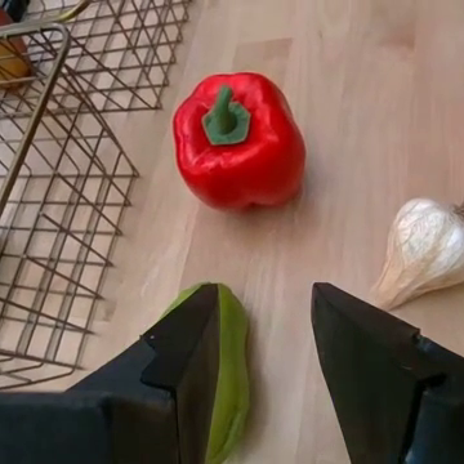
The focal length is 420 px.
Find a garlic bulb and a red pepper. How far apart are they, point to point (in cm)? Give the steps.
Garlic bulb: at (432, 248), depth ≈ 20.2 cm
Red pepper: at (239, 139), depth ≈ 23.2 cm
Offset across the image ≈ 11.0 cm
Depth offset = 23.2 − 20.2 = 3.0 cm
Straight-line distance = √(offset across the image² + depth offset²) = √(11.0² + 3.0²) = 11.4 cm
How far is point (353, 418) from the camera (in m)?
0.081
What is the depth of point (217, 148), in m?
0.235
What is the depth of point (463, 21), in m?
0.294
